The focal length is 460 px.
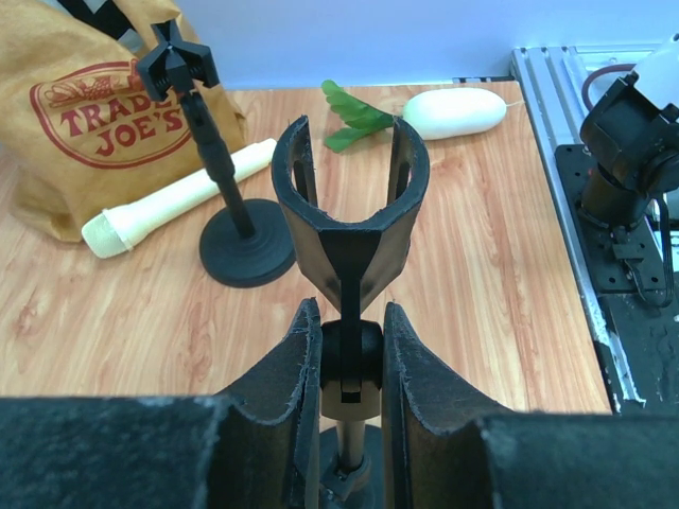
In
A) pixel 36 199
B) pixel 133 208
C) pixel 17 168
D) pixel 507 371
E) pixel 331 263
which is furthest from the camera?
pixel 17 168

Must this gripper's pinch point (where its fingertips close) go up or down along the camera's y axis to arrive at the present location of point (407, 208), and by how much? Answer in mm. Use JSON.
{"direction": "up", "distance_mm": 30}

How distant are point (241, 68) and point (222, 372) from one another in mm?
487

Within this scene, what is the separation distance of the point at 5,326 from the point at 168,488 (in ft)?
1.803

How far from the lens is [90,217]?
1.621ft

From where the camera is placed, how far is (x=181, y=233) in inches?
20.48

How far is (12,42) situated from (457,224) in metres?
0.463

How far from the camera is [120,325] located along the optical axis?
461 millimetres

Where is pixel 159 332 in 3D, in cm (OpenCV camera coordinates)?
(-17.4, 7.6, 45.3)

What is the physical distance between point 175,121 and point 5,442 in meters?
0.504

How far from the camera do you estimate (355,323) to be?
12.4cm

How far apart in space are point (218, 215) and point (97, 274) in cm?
14.1

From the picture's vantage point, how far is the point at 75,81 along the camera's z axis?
1.432ft

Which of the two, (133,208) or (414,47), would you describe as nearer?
(133,208)

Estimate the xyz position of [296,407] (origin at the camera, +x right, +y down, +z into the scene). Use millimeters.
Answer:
(-7, 24, 71)

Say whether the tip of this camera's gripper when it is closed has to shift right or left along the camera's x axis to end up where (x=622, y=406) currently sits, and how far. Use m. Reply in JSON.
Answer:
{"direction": "right", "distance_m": 0.232}

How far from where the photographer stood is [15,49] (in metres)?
0.435

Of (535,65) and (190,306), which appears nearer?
(190,306)

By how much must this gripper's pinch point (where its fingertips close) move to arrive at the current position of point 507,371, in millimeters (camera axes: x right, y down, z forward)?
(144, 85, 250)

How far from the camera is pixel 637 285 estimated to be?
0.419 m

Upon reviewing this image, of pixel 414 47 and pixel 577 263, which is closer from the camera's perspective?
pixel 577 263

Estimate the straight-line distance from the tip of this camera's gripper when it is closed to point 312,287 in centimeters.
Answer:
31.8

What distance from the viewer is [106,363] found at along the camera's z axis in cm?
43.9

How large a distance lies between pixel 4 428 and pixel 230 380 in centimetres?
40.5

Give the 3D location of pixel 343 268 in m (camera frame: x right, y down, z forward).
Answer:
(0.001, 0.004, 0.115)

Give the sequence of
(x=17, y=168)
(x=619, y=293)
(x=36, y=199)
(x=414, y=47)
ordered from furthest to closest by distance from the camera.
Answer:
(x=414, y=47), (x=17, y=168), (x=36, y=199), (x=619, y=293)

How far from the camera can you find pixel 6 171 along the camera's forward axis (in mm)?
603
